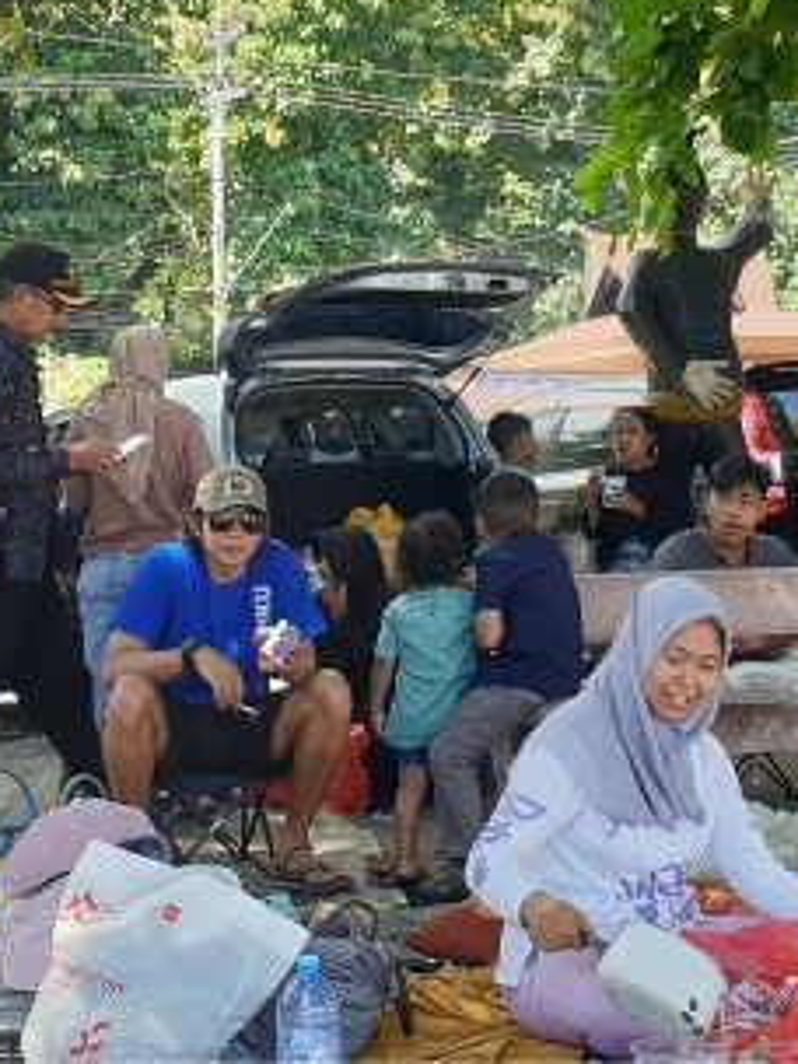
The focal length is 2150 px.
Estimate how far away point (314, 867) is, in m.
6.965
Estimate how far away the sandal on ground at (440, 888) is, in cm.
689.5
